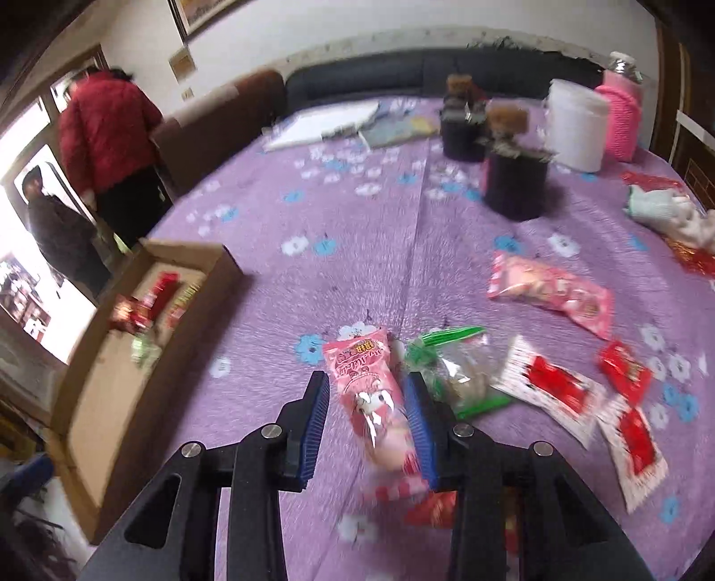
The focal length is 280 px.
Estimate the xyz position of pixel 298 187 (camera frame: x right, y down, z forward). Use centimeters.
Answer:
(-7.7, -14.1, 29.5)

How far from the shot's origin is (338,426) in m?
0.139

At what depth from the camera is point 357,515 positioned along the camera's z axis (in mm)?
109

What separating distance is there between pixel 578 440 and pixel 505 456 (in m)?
0.084

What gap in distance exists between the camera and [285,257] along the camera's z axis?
226mm

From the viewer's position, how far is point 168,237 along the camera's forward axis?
12.29 inches

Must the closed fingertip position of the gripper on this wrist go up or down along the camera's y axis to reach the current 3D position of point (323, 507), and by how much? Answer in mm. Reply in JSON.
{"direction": "down", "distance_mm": 66}

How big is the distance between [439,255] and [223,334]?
0.174 metres

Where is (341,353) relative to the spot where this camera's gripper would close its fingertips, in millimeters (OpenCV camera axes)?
(-14, -11, 23)

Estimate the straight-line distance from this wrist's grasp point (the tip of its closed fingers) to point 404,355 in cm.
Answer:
2.8

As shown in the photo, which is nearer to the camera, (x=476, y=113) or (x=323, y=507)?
(x=323, y=507)

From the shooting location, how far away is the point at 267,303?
0.200 meters

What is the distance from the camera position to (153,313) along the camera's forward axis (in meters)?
0.215

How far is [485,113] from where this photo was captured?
22.9 cm

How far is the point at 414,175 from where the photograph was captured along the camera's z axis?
0.845 feet

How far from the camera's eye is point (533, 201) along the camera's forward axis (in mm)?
179

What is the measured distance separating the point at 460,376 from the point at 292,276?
14.6 cm

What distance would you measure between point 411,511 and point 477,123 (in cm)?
33.1

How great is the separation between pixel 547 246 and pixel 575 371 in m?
0.098

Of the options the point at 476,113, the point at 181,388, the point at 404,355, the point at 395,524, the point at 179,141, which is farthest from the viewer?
the point at 179,141

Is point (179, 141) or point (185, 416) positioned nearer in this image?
point (185, 416)

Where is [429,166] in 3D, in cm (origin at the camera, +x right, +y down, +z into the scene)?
(7.1, -15.3, 26.5)

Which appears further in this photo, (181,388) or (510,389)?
(181,388)

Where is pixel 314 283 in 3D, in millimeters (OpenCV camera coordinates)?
(-37, -18, 201)

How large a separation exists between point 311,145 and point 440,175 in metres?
0.246

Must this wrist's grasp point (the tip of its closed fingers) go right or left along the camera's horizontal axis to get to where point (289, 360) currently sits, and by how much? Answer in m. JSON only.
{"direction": "left", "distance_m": 0.049}

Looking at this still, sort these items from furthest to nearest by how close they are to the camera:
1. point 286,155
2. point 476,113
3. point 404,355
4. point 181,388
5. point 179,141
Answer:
point 179,141 > point 286,155 > point 476,113 > point 181,388 > point 404,355
